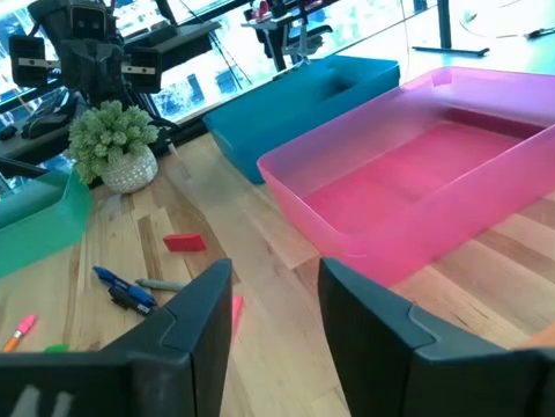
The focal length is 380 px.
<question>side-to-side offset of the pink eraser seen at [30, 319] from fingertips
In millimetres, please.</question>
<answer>250 millimetres left, approximately.</answer>
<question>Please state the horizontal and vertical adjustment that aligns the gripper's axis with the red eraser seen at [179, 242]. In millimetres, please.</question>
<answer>Move 84 millimetres left and 129 millimetres down.</answer>
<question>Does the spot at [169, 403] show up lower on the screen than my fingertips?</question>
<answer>Yes.</answer>
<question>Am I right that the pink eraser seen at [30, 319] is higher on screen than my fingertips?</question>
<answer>No.</answer>
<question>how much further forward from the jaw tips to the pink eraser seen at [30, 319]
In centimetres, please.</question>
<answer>Around 24.9 centimetres forward.</answer>
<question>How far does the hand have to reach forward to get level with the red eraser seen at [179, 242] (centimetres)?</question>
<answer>About 28.8 centimetres, forward only.</answer>
